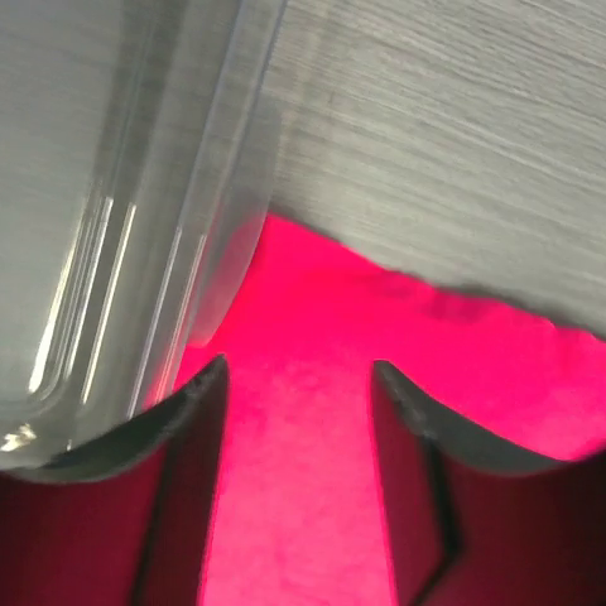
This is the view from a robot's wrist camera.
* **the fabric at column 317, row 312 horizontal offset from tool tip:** 6 mm to the right
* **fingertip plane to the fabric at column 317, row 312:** 98 mm
